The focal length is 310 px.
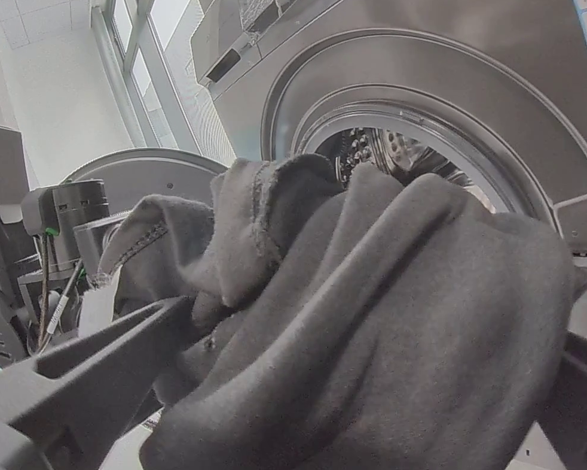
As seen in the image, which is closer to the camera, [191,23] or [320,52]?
[320,52]

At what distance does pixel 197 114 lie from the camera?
2.38m

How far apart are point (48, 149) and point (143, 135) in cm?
111.0

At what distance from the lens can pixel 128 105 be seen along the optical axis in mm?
3252

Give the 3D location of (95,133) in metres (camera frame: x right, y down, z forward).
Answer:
(-2.353, -1.042, 3.220)

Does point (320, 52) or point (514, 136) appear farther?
point (320, 52)

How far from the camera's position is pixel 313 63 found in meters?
0.28

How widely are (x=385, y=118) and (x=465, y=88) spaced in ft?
0.26

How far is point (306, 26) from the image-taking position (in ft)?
0.81

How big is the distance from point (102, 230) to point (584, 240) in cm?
30.5

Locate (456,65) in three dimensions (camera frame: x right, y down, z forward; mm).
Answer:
(113, -113, 174)

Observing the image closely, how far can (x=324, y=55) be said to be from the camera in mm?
260

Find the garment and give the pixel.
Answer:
(381, 338)

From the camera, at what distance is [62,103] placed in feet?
9.75

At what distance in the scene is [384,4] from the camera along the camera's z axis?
0.589 feet

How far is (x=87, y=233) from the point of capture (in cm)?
14.3

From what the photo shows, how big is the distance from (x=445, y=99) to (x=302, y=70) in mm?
161
